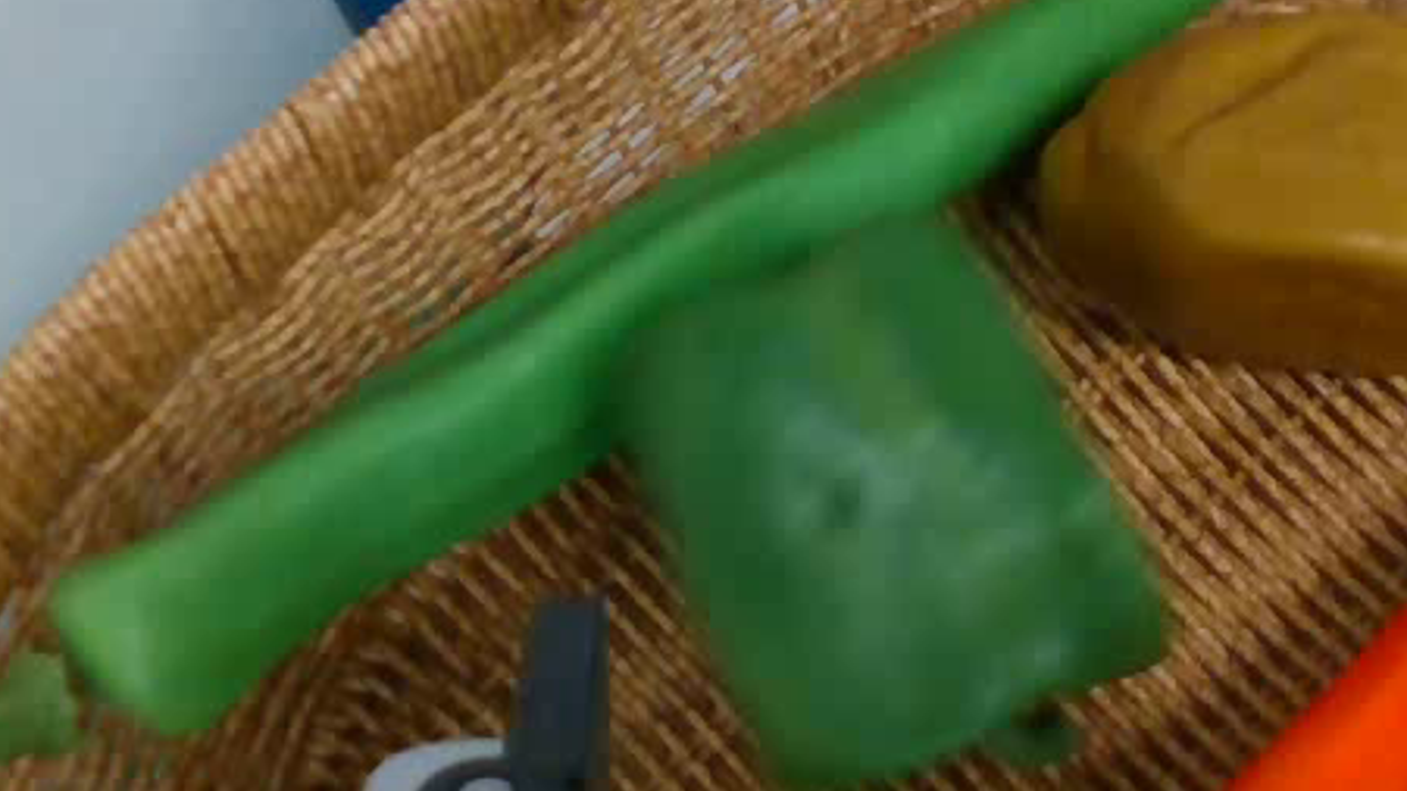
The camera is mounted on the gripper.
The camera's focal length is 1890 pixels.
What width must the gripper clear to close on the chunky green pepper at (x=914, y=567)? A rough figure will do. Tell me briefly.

6 cm

